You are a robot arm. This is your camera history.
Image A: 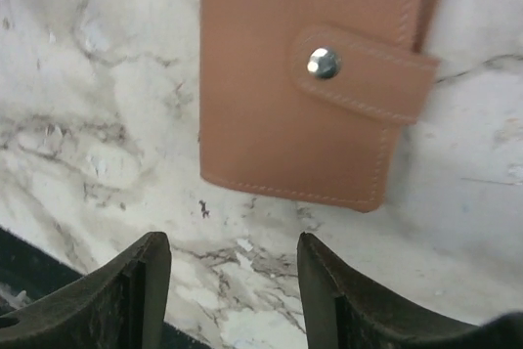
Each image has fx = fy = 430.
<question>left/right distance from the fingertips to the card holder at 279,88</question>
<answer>Right 0.7 in</answer>
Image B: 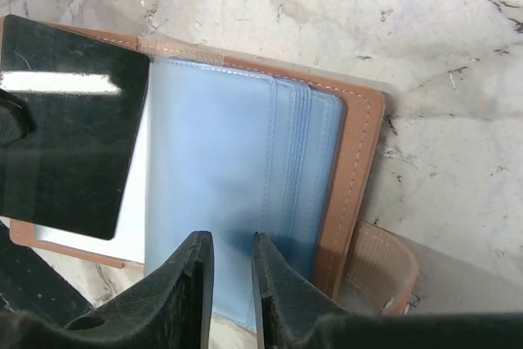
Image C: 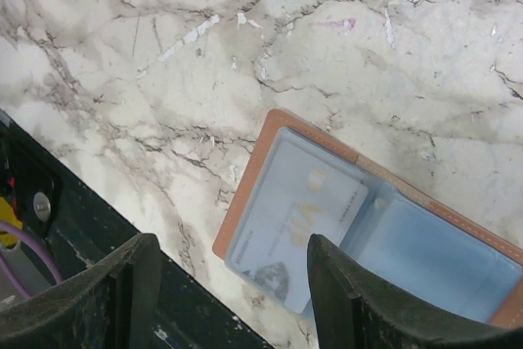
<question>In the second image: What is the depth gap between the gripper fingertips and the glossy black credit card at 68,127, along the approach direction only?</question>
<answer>1.7 in</answer>
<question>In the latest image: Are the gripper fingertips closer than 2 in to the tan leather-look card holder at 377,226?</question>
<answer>No</answer>
